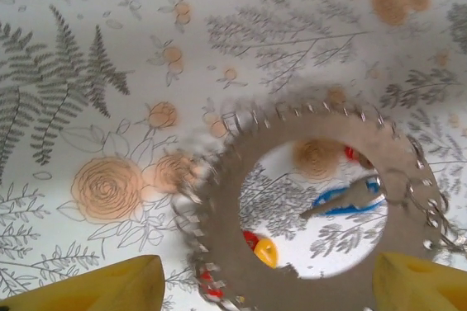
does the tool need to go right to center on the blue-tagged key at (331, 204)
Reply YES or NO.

YES

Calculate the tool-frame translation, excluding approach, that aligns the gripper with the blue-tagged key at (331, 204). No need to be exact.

2 inches to the right, then 3 inches down

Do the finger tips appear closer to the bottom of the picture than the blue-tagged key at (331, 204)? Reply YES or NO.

YES

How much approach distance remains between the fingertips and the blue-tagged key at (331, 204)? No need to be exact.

5 inches

